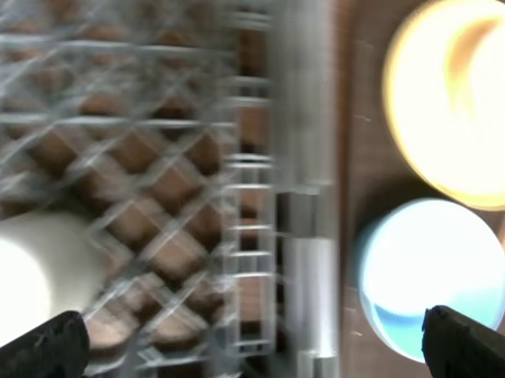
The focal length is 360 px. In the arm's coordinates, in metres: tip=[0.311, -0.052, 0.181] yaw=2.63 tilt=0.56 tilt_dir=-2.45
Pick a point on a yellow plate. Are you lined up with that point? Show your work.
Yellow plate: pixel (440, 31)
Spot straight below the gripper: (195, 258)
Gap right in the image ≈ 0.205 m
Gap up in the image ≈ 0.197 m
Image right, in the arm's axes = (cos(yaw), sin(yaw)) = (cos(2.63), sin(2.63)) = (-0.872, 0.490)
Image up, in the arm's axes = (-sin(yaw), cos(yaw)) = (-0.490, -0.872)
Move = gap right × image right + gap up × image up = 0.205 × (-0.872, 0.490) + 0.197 × (-0.490, -0.872) = (-0.275, -0.071) m
Goal = tip + move = (0.311, -0.052) + (-0.275, -0.071) = (0.036, -0.123) m
Distance to move = √((-0.275)² + (-0.071)²) = 0.284 m
Lined up (within 0.02 m)? 0.284 ≥ 0.02, so no
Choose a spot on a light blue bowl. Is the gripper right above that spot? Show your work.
Light blue bowl: pixel (430, 259)
Spot straight below the gripper: (195, 258)
Gap right in the image ≈ 0.190 m
Gap up in the image ≈ -0.001 m
Image right, in the arm's axes = (cos(yaw), sin(yaw)) = (cos(2.63), sin(2.63)) = (-0.872, 0.490)
Image up, in the arm's axes = (-sin(yaw), cos(yaw)) = (-0.490, -0.872)
Move = gap right × image right + gap up × image up = 0.190 × (-0.872, 0.490) + (-0.001) × (-0.490, -0.872) = (-0.165, 0.094) m
Goal = tip + move = (0.311, -0.052) + (-0.165, 0.094) = (0.146, 0.042) m
Distance to move = √((-0.165)² + 0.094²) = 0.190 m
Lined up (within 0.02 m)? 0.190 ≥ 0.02, so no
